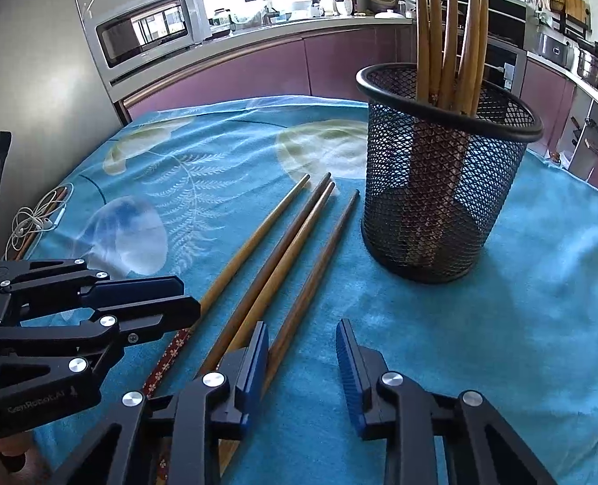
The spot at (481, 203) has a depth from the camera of 9.9cm.
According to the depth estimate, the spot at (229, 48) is 65.3cm from the camera.
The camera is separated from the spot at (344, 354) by 9.7cm.
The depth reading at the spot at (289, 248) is 16.3cm.
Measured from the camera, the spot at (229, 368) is 8.4cm away.
